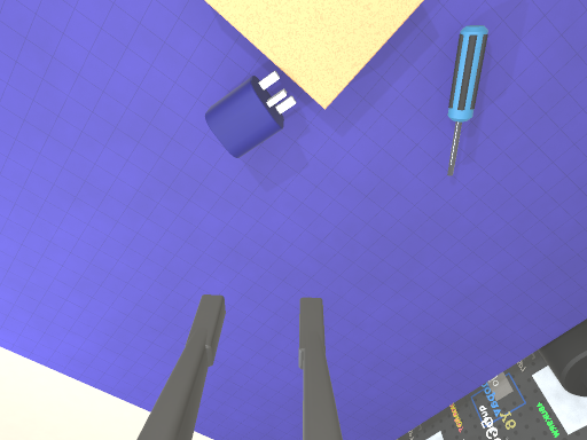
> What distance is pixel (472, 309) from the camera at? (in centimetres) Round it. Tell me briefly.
Close to 43 centimetres.
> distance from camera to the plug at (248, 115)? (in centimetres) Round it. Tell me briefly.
Approximately 28 centimetres.
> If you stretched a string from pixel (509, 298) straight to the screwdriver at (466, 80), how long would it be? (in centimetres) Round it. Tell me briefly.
Close to 25 centimetres.
